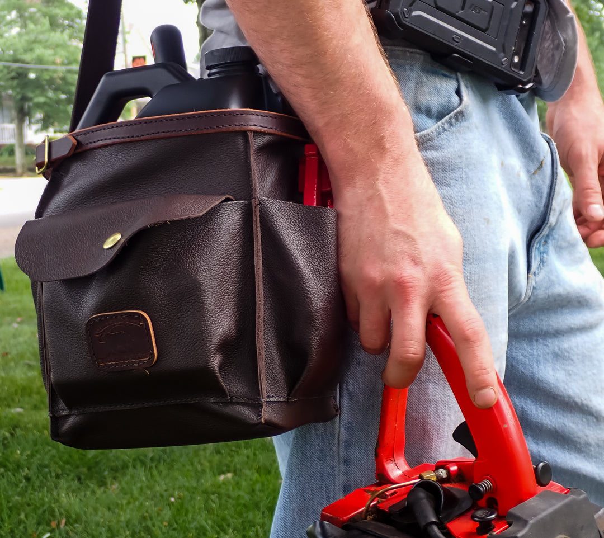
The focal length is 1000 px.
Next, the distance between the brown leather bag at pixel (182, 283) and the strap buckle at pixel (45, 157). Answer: about 17.7 cm
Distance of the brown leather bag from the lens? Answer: about 75.1 cm
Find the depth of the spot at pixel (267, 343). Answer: about 77.3 cm
